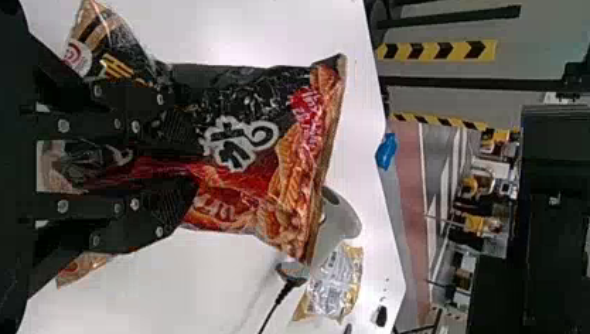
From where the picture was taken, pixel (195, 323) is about 0.355 metres away.
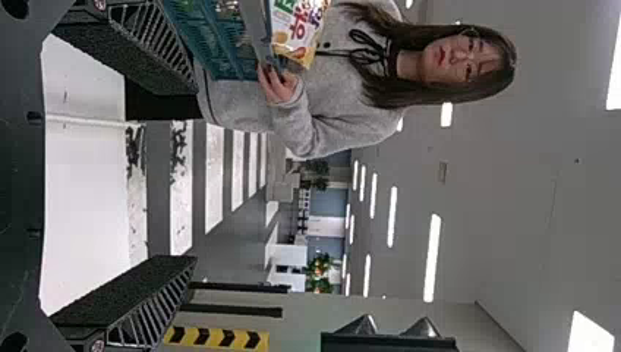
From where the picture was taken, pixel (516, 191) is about 2.534 metres away.
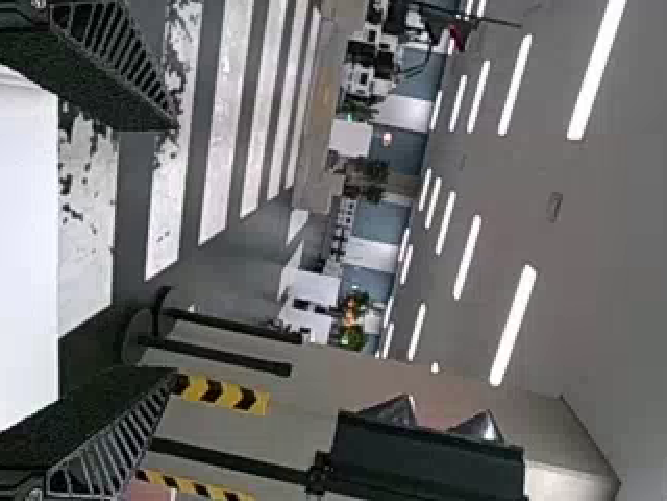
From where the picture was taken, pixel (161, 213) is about 2.526 metres away.
